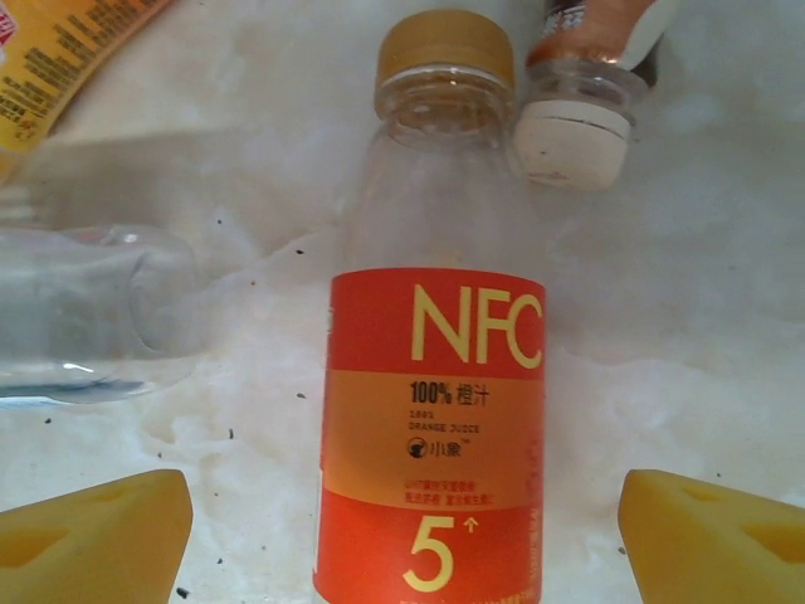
Prompt: I'm curious how wide the white cap is.
Response: around 3 cm

Prompt: Looking at this photo, what's the depth of the red label @ (432, 519)?
Response: around 10 cm

